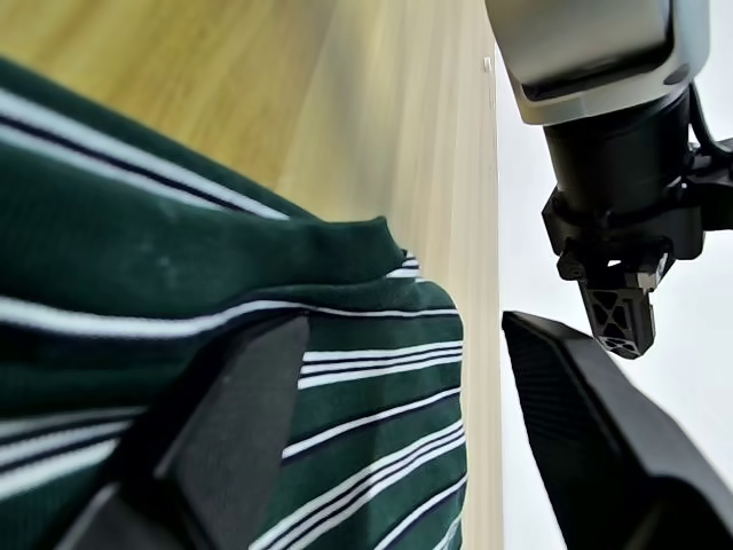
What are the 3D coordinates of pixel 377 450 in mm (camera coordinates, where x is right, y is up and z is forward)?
(2, -69, 153)

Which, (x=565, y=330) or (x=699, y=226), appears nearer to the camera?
(x=565, y=330)

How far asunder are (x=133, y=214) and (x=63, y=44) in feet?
0.138

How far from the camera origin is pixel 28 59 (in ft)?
0.241

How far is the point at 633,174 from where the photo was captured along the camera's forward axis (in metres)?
0.167

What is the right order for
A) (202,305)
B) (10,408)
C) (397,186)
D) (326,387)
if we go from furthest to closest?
(397,186) → (326,387) → (202,305) → (10,408)

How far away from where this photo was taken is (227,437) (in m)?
0.065

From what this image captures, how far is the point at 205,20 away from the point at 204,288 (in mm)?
88

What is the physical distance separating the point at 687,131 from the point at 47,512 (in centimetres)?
25.9

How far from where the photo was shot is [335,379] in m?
0.138

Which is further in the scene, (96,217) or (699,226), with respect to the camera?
(699,226)

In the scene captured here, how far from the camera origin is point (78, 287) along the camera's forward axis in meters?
0.072

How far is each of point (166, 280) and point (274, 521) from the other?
0.086 metres

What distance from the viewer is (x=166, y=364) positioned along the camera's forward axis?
84mm

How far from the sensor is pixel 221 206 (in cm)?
10.5

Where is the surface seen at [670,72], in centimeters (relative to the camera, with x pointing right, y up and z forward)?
(11.5, 8.5, 13.2)

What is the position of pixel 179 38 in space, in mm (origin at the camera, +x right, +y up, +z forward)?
(-59, 77, 104)

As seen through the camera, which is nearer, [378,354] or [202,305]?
[202,305]

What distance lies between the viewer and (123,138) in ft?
0.278

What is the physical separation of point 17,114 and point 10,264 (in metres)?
0.030

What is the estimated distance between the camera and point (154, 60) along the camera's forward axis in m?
0.098

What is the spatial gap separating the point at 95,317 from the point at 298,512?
0.093m

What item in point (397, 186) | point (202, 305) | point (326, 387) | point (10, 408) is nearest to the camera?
point (10, 408)
